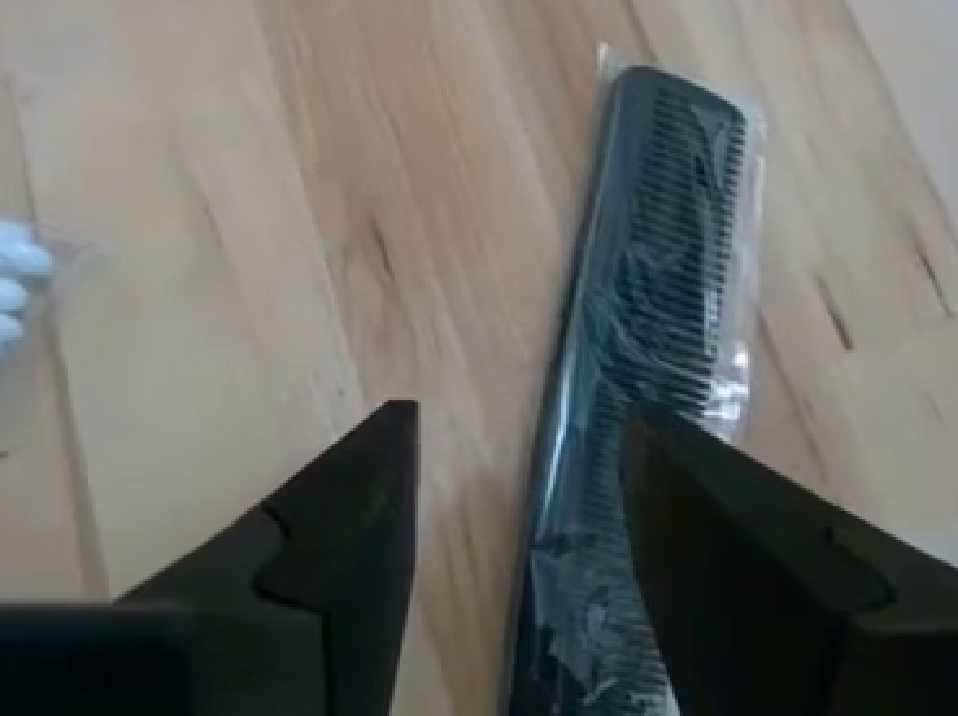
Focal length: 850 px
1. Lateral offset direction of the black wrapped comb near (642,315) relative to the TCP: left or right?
right
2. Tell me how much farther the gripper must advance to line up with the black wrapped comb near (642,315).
about 4.6 centimetres
